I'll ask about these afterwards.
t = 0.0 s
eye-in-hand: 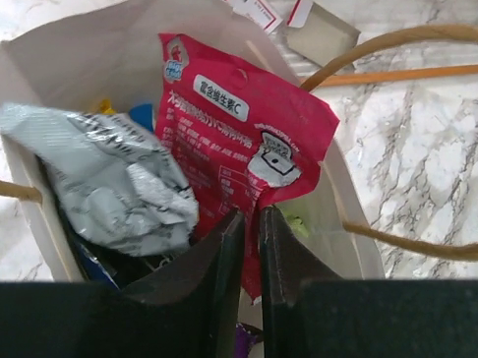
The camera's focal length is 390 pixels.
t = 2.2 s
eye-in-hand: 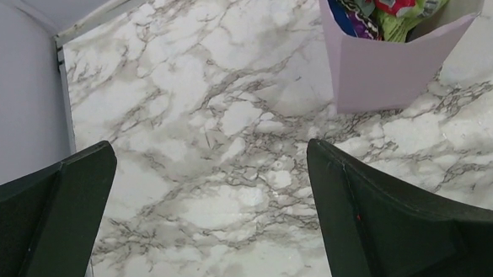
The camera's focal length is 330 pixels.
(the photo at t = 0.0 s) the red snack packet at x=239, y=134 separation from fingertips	3.3 cm.
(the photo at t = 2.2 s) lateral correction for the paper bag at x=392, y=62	12.7 cm to the right.
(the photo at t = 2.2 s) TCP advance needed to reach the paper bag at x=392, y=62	9.2 cm.
